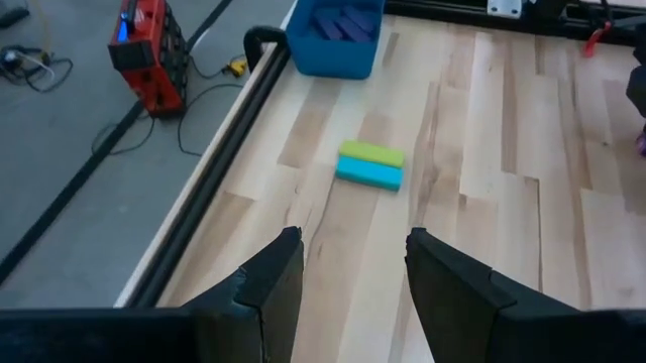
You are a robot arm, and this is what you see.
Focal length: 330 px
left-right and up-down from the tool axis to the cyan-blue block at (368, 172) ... 4 cm to the right, then 6 cm down
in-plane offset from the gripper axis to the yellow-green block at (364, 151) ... 4 cm to the right, then 4 cm down
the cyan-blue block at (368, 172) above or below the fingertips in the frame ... above
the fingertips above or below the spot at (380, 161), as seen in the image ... below
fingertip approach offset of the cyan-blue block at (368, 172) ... 26 cm
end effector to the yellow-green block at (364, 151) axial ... 29 cm
